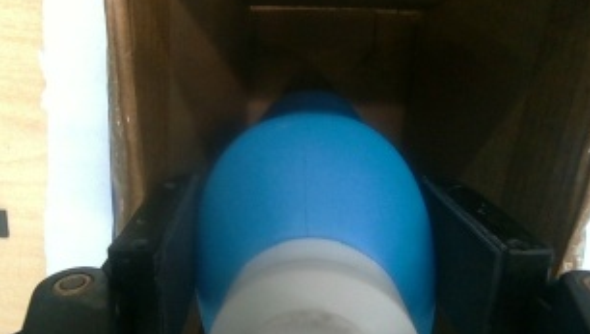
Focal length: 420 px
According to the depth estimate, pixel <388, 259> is 0.081 metres from the camera.
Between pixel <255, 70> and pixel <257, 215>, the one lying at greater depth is pixel <255, 70>.
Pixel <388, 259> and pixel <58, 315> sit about 0.057 metres from each other.
